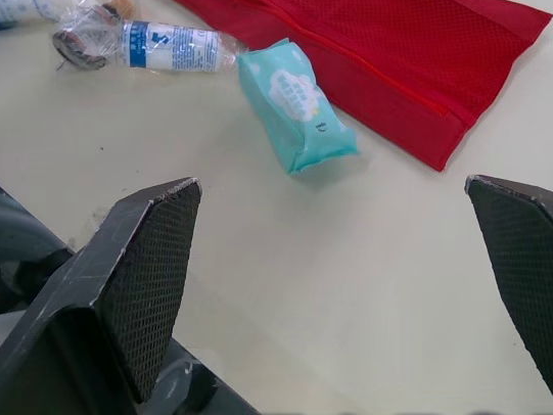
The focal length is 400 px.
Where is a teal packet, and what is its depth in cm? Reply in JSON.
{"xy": [306, 131], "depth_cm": 23.0}
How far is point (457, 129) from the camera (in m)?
0.269
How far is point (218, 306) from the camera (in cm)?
20.4
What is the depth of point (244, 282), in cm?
21.1
